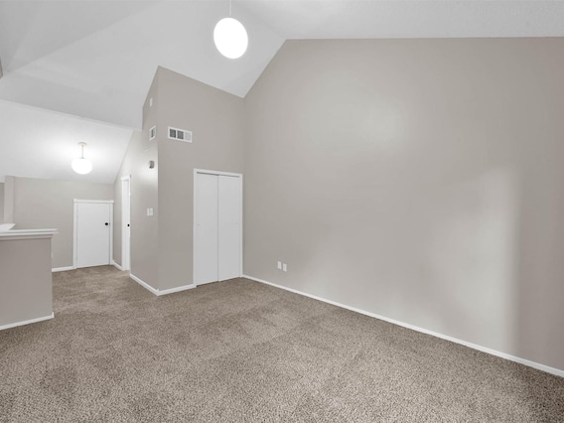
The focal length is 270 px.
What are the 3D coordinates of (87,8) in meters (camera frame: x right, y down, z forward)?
(-2.11, -2.21, 3.07)

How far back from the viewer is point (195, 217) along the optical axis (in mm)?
4588

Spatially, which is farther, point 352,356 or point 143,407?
point 352,356

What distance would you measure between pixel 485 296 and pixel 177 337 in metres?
3.03

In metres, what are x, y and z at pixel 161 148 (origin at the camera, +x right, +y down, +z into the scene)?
(-1.79, -0.94, 4.16)

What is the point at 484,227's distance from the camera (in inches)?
97.8

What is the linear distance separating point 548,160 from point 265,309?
3.28 meters

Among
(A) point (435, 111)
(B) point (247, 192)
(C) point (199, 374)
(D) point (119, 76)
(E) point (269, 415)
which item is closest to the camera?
(E) point (269, 415)

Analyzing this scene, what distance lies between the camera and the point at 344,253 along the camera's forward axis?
3.60 metres

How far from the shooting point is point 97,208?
6368 mm

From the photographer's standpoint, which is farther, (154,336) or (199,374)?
(154,336)

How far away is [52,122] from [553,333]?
6.79m

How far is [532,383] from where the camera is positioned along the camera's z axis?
2038mm

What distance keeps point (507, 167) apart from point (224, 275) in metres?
4.27

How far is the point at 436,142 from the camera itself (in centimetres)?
279

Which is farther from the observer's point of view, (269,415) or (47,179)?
(47,179)

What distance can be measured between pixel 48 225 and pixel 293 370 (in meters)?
6.03

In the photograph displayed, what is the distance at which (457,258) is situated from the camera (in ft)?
8.70

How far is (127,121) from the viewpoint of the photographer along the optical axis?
4.62 meters

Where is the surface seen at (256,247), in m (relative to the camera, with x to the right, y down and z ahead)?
(-0.44, 0.65, 4.91)

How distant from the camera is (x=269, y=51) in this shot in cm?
437

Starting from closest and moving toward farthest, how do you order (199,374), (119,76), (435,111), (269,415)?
(269,415) < (199,374) < (435,111) < (119,76)

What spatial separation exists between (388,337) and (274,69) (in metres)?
4.21
